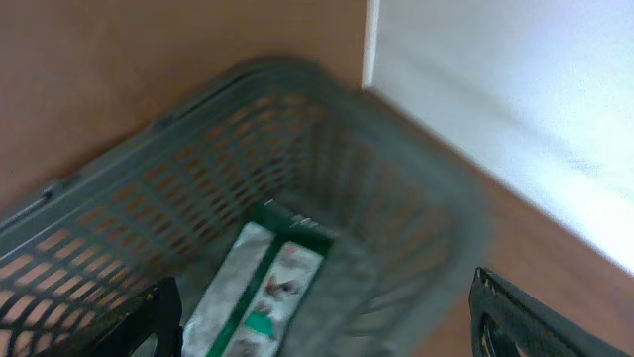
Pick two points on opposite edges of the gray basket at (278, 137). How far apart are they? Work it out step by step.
Real size: about 40.2 cm
Opposite edges: (21, 207), (483, 207)
Size in pixels = 483 - 21 = 462 px
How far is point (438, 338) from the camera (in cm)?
47.2
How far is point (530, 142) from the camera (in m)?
0.51
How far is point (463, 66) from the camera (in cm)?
52.0
